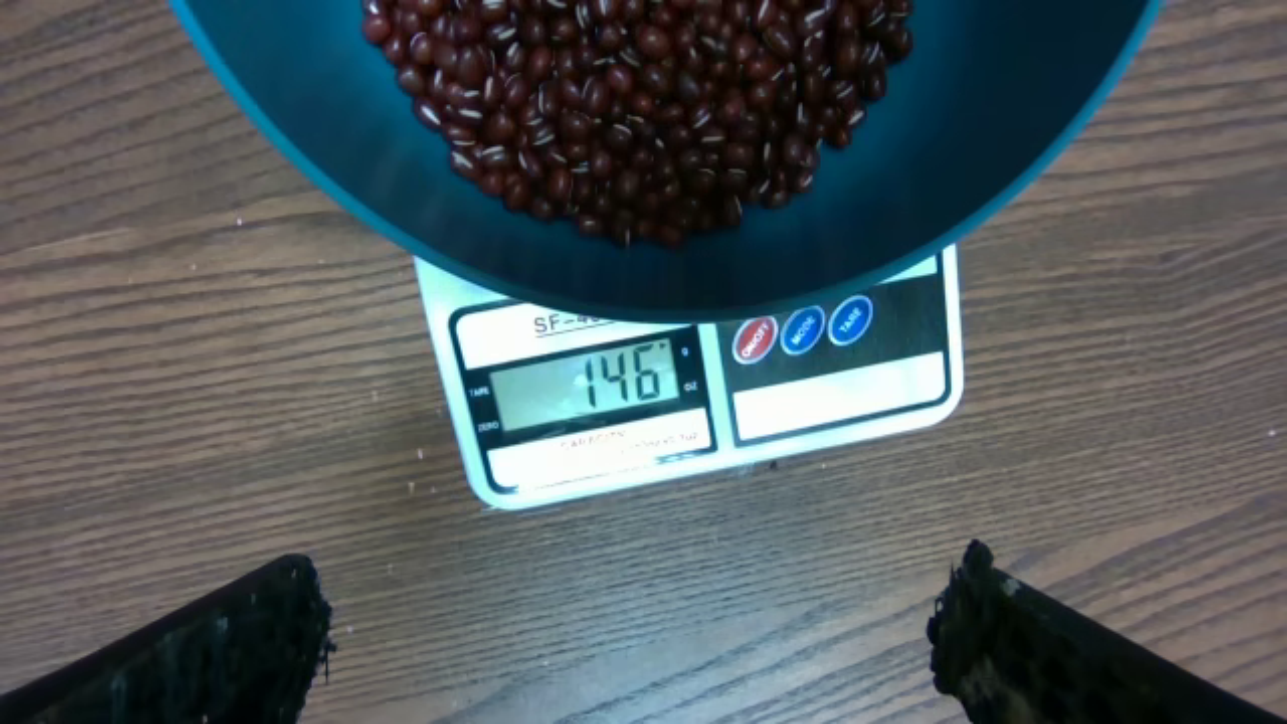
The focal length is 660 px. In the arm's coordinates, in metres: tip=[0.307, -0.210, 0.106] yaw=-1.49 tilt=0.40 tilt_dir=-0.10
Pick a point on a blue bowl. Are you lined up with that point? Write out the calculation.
Blue bowl: pixel (1008, 77)
Where the gripper would land: (616, 455)
Error right in the image ≈ 0.072 m
Error up in the image ≈ 0.087 m
Image right, in the arm's axes = (cos(yaw), sin(yaw)) = (cos(-1.49), sin(-1.49)) = (0.081, -0.997)
Image up, in the arm's axes = (-sin(yaw), cos(yaw)) = (0.997, 0.081)
Move = error right × image right + error up × image up = 0.072 × (0.081, -0.997) + 0.087 × (0.997, 0.081) = (0.093, -0.065) m
New position = tip + move = (0.307, -0.210) + (0.093, -0.065) = (0.400, -0.275) m
Length of the move = √(0.093² + (-0.065)²) = 0.113 m
Lined up (within 0.02 m)? 0.113 ≥ 0.02, so no
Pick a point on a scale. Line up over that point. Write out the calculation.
Scale: pixel (600, 405)
Where the gripper would land: (616, 455)
Error right in the image ≈ -0.005 m
Error up in the image ≈ 0.015 m
Image right, in the arm's axes = (cos(yaw), sin(yaw)) = (cos(-1.49), sin(-1.49)) = (0.081, -0.997)
Image up, in the arm's axes = (-sin(yaw), cos(yaw)) = (0.997, 0.081)
Move = error right × image right + error up × image up = -0.005 × (0.081, -0.997) + 0.015 × (0.997, 0.081) = (0.015, 0.006) m
New position = tip + move = (0.307, -0.210) + (0.015, 0.006) = (0.322, -0.204) m
Length of the move = √(0.015² + 0.006²) = 0.016 m
Lined up before the move (within 0.02 m)? 0.016 < 0.02, so yes
